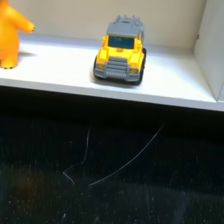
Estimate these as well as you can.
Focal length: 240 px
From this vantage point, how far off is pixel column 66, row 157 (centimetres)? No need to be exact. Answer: Around 32 centimetres.
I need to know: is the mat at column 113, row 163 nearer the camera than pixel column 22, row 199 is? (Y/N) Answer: N
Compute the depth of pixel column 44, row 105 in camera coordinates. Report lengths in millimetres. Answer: The depth is 427 millimetres.
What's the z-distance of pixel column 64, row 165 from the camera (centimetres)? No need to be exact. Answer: It's about 31 centimetres away.
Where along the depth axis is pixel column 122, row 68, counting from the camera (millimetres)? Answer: It's roughly 286 millimetres from the lens.
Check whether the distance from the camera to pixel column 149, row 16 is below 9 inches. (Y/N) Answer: N
